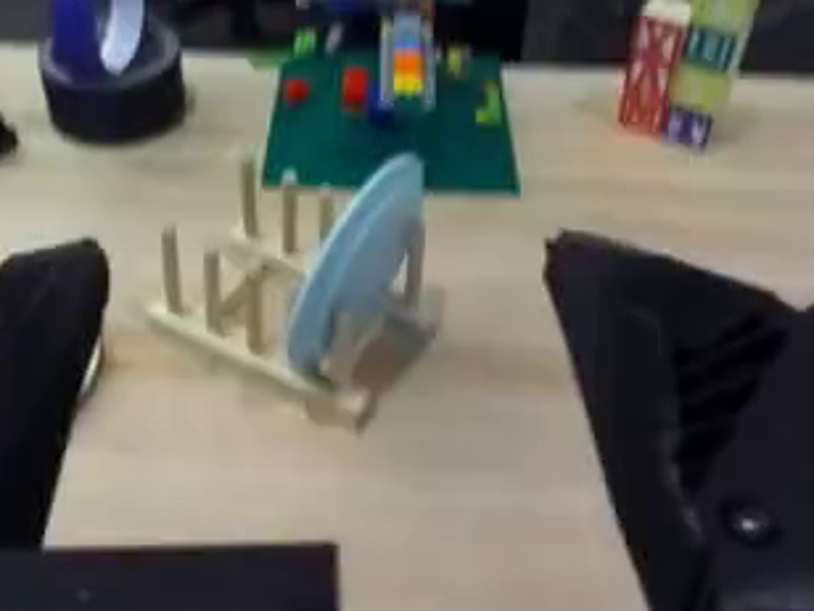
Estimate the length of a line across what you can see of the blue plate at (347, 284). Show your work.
True size: about 11.0 cm
Edges: (301, 372), (417, 158)
Apparent size = sqrt((417 - 301)^2 + (372 - 158)^2) = 243 px
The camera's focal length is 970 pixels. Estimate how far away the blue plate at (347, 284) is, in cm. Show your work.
Distance from the camera = focal length * true size / apparent size = 970 * 11.0 / 243 = 43.9 cm
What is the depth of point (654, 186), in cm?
59.9
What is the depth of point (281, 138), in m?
0.637
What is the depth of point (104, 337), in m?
0.503
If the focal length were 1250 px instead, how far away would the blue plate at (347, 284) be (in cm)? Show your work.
Distance from the camera = focal length * true size / apparent size = 1250 * 11.0 / 243 = 56.6 cm
